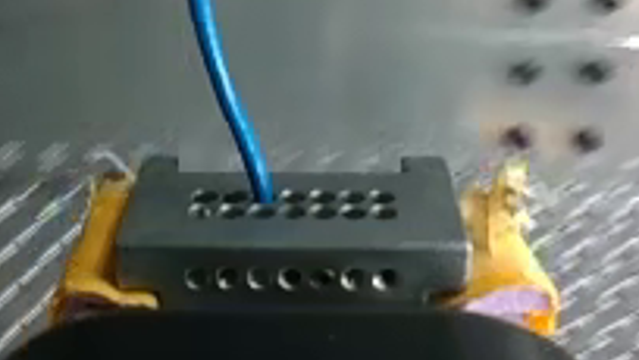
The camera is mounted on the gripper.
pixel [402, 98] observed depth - 41.2 cm.
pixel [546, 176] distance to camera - 42.6 cm.
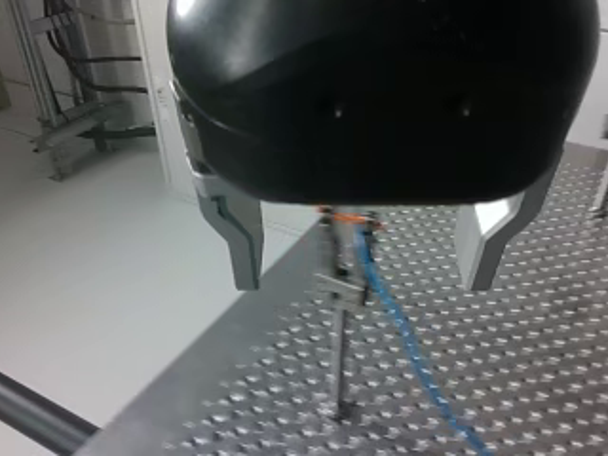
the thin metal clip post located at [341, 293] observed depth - 33.4 cm.
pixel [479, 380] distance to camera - 42.5 cm.
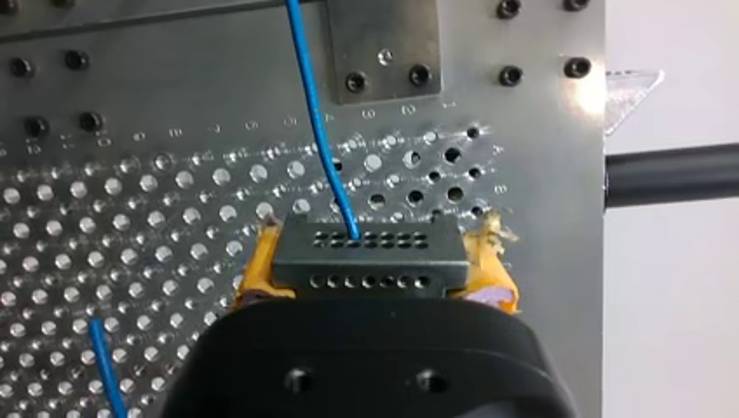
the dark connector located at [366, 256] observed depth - 11.5 cm.
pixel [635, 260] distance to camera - 30.2 cm.
